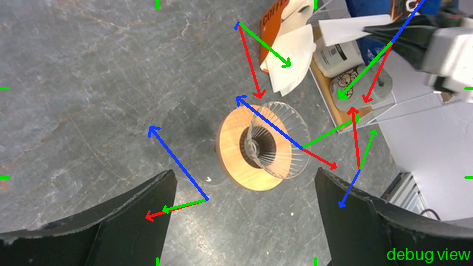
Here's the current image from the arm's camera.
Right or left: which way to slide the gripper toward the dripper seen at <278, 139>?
Right
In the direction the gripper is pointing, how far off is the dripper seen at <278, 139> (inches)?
6.1 in
